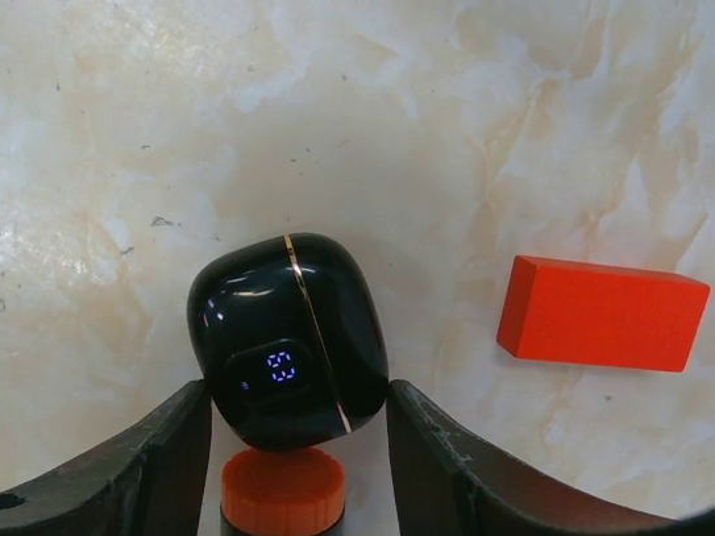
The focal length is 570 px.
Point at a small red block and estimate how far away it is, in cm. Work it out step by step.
Location: (590, 315)
Edges: (504, 305), (696, 327)
Size in the image = sqrt((696 - 504)^2 + (327 - 305)^2) = 193 px
Physical size: about 5.2 cm
Distance = focal length * physical size / size in the image = 570 * 5.2 / 193 = 15.4 cm
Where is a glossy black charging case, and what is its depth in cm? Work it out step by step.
Location: (283, 323)
Edges: (256, 243), (322, 442)
Size in the image = sqrt((322 - 256)^2 + (442 - 243)^2) = 210 px
Physical size: about 5.0 cm
Distance = focal length * physical size / size in the image = 570 * 5.0 / 210 = 13.6 cm
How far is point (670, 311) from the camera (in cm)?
15.0
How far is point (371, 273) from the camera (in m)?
0.152
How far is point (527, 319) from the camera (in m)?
0.147
